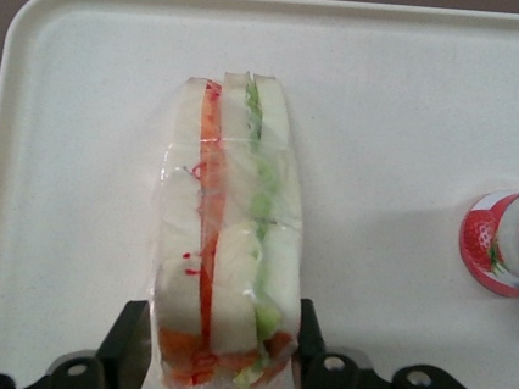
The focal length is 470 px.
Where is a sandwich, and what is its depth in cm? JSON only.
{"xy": [228, 253], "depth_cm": 13.5}
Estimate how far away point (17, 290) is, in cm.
22.3
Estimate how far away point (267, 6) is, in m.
0.249
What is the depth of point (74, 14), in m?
0.250
